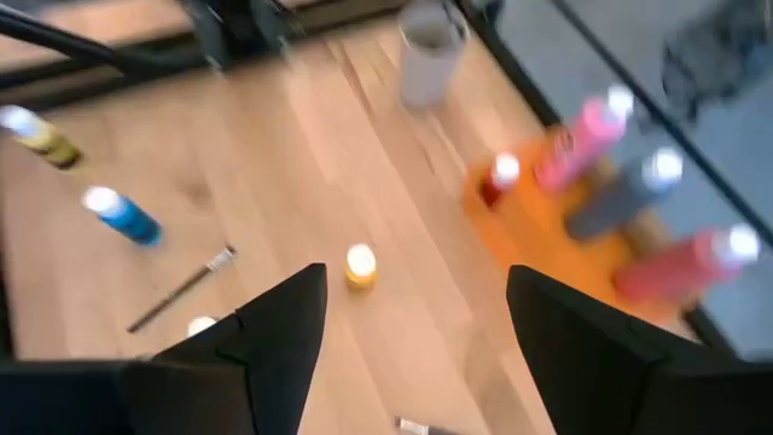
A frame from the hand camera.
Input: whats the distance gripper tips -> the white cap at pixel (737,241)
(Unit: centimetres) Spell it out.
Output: Forty centimetres.
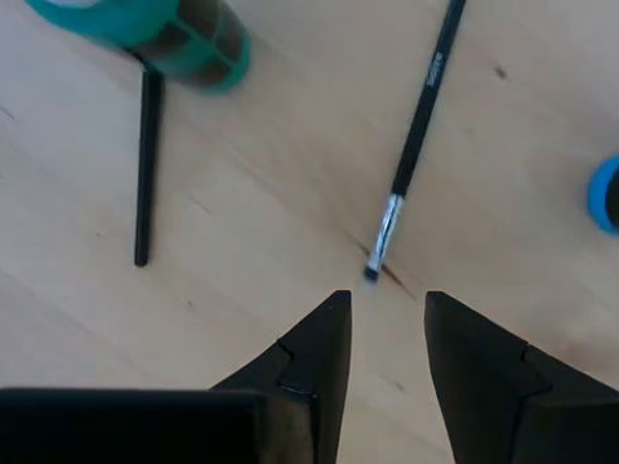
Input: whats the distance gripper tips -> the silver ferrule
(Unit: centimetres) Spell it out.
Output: Seven centimetres.
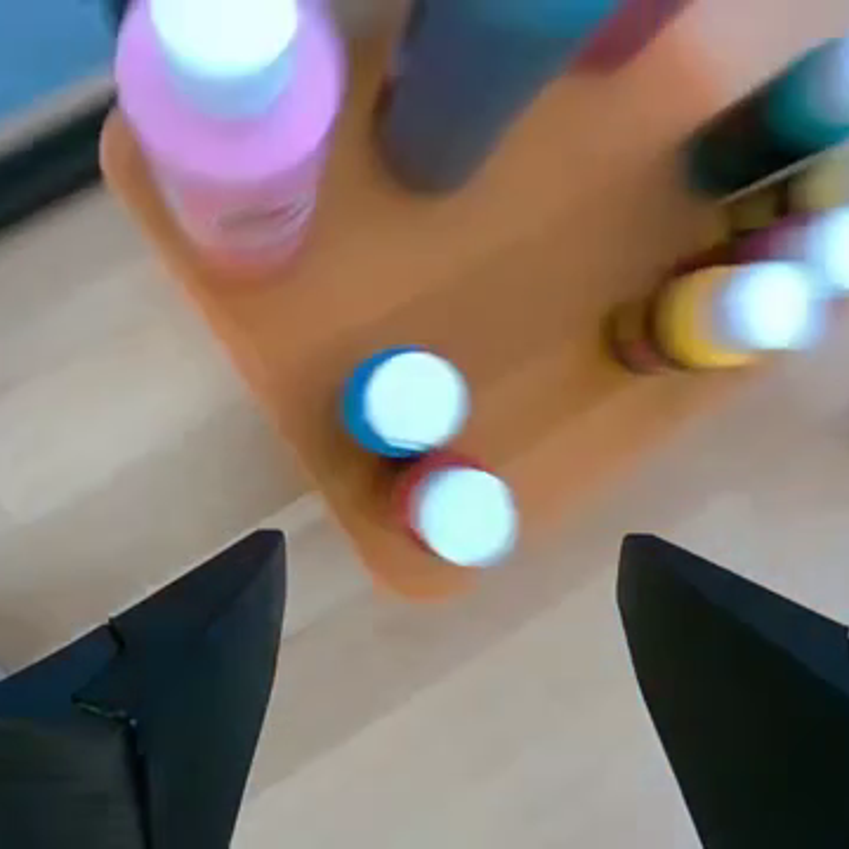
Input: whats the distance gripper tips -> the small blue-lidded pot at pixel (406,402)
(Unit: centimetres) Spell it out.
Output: Ten centimetres.
